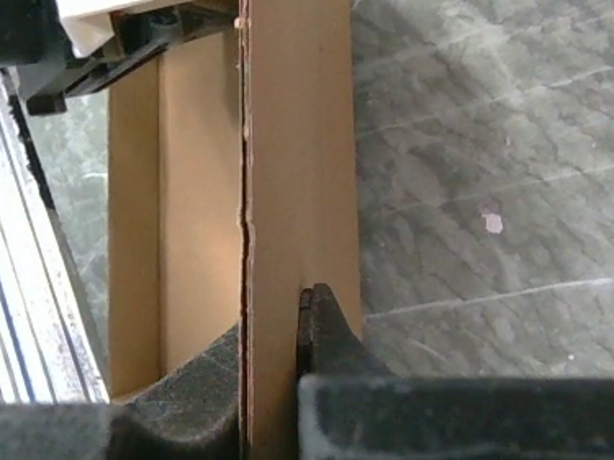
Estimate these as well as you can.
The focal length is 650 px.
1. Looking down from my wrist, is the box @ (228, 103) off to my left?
Yes
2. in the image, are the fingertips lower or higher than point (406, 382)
Higher
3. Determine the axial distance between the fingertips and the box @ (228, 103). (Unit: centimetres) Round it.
15 cm
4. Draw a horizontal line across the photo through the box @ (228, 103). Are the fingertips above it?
No
